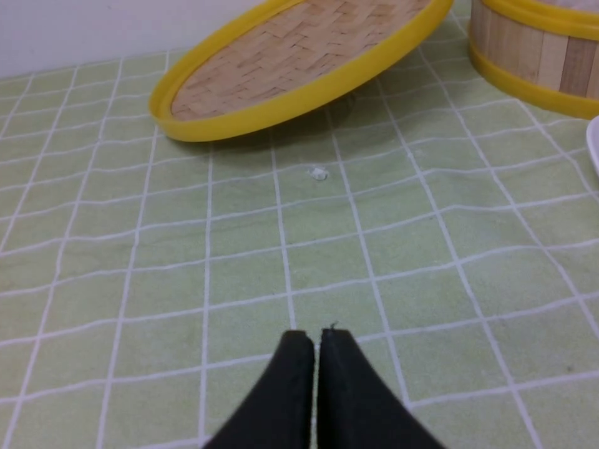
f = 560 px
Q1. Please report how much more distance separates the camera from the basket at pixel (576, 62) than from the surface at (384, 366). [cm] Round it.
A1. 12

